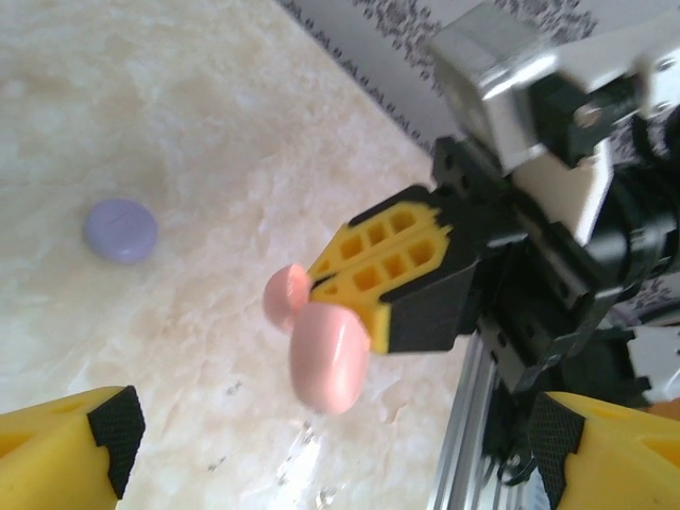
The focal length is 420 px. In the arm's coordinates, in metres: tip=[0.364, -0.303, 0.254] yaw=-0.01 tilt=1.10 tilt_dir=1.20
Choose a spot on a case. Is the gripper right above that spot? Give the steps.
Case: pixel (329, 356)
Spot straight below the gripper: (124, 466)
Gap right in the picture: about 0.018 m
Gap up in the picture: about 0.023 m
Picture right, in the arm's axes = (cos(yaw), sin(yaw)) = (cos(-0.01), sin(-0.01)) = (1.000, -0.010)
Picture up, in the arm's axes = (-sin(yaw), cos(yaw)) = (0.010, 1.000)
Move = gap right * picture right + gap up * picture up = 0.018 * (1.000, -0.010) + 0.023 * (0.010, 1.000) = (0.018, 0.023) m
New position = tip + move = (0.364, -0.303) + (0.018, 0.023) = (0.382, -0.280) m
Distance to move = sqrt(0.018^2 + 0.023^2) = 0.029 m
Lined up (within 0.02 m)? 0.029 >= 0.02, so no
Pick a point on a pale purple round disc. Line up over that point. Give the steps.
Pale purple round disc: pixel (121, 230)
Spot straight below the gripper: (124, 466)
Gap right in the picture: about -0.044 m
Gap up in the picture: about 0.151 m
Picture right, in the arm's axes = (cos(yaw), sin(yaw)) = (cos(-0.01), sin(-0.01)) = (1.000, -0.010)
Picture up, in the arm's axes = (-sin(yaw), cos(yaw)) = (0.010, 1.000)
Move = gap right * picture right + gap up * picture up = -0.044 * (1.000, -0.010) + 0.151 * (0.010, 1.000) = (-0.042, 0.151) m
New position = tip + move = (0.364, -0.303) + (-0.042, 0.151) = (0.322, -0.152) m
Distance to move = sqrt((-0.042)^2 + 0.151^2) = 0.157 m
Lined up already (within 0.02 m)? 0.157 >= 0.02, so no
